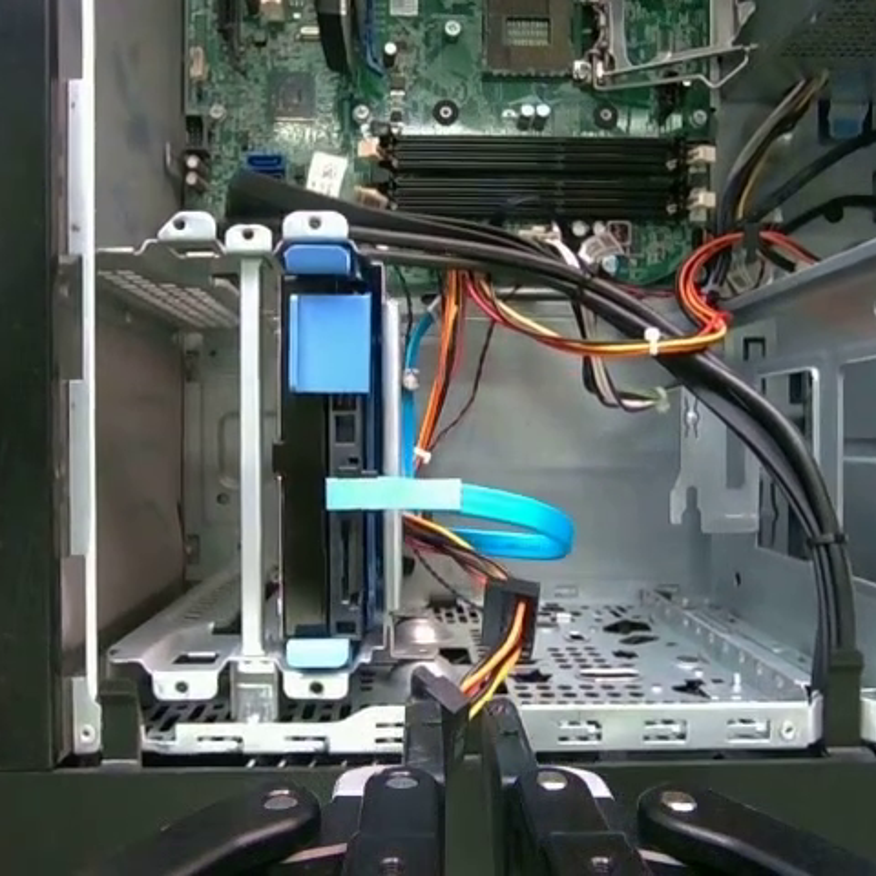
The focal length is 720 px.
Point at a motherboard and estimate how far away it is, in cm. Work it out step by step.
Position in the image: (446, 108)
Edges: (190, 142), (692, 142)
Size in the image = 692 - 190 = 502 px
True size: about 22.7 cm
Depth = focal length * true size / size in the image = 720 * 22.7 / 502 = 32.6 cm
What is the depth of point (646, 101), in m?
0.335
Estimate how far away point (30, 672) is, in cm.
17.6
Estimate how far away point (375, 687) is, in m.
0.211
